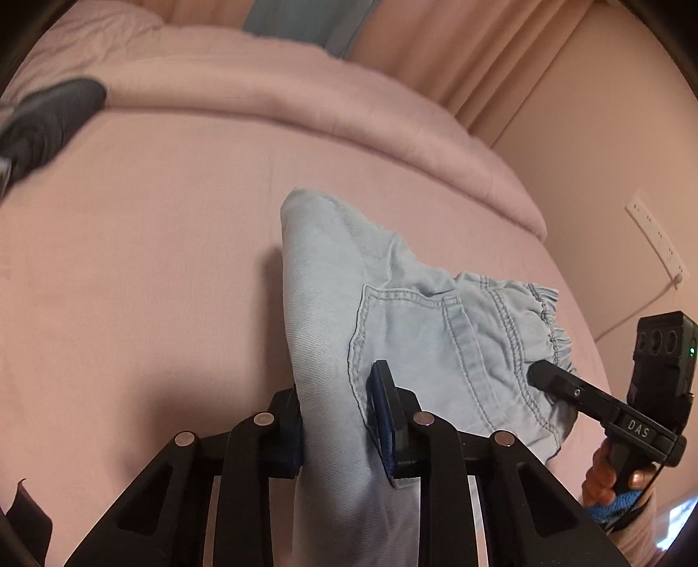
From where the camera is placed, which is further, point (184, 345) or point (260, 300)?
point (260, 300)

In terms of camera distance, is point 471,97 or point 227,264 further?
point 471,97

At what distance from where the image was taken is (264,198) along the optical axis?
0.27 m

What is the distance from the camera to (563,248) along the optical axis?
88.3cm

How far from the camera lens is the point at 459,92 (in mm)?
987

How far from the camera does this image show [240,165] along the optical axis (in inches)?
11.24

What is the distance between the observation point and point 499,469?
54mm

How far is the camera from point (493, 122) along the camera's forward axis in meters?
1.13

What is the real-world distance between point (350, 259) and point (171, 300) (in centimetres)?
13.0

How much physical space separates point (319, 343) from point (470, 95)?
5.063 feet

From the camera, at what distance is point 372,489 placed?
83 mm

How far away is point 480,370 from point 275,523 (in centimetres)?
16.1

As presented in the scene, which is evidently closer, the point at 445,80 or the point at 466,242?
the point at 466,242

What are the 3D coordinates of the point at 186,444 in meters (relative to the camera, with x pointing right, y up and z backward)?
(-0.048, -0.044, -0.062)

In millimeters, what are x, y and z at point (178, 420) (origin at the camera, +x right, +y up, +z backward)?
(-98, -73, -125)

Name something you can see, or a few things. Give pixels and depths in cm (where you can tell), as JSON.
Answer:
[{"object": "pink bed", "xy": [153, 262], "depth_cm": 17.3}, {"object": "pants", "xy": [393, 332]}]

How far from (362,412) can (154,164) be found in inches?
12.96

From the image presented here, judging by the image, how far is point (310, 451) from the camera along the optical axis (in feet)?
0.28
